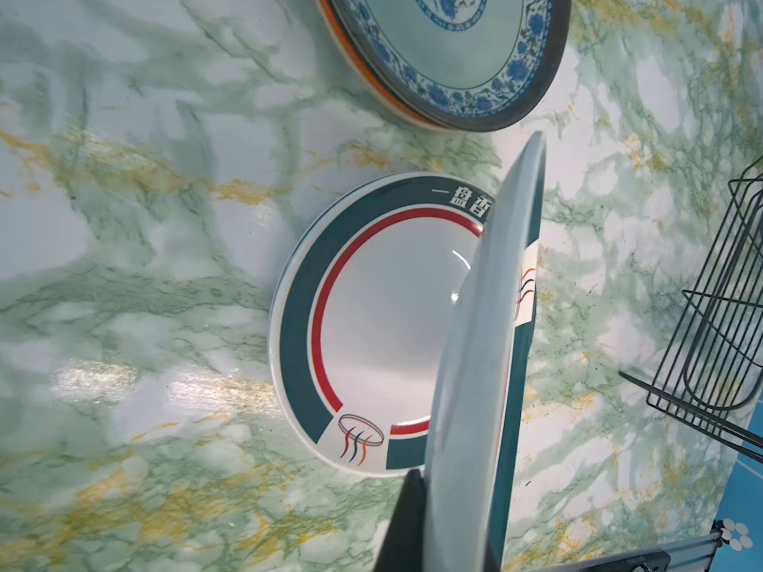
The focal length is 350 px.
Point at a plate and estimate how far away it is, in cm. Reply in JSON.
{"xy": [379, 264], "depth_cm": 21.1}
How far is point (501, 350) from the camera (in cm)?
7.4
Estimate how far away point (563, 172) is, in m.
0.281
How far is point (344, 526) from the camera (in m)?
0.245
